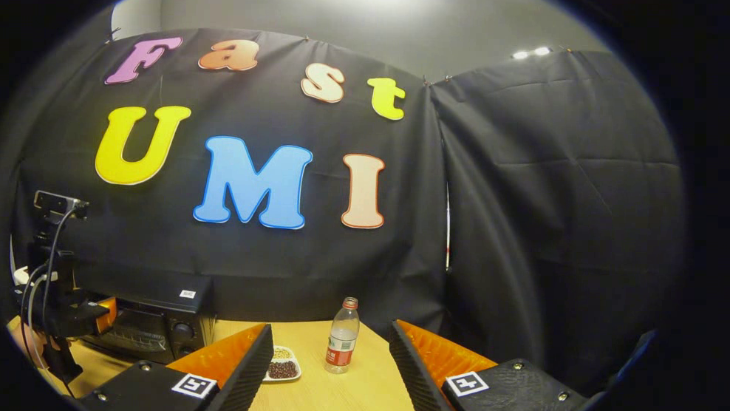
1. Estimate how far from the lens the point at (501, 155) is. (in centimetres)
85.9
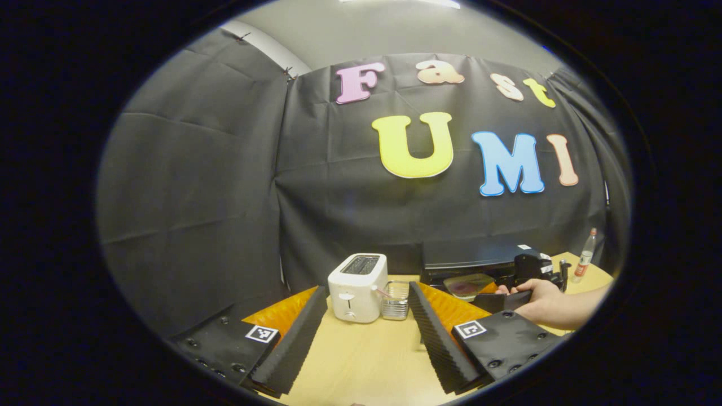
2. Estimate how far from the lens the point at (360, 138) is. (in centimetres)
75.8
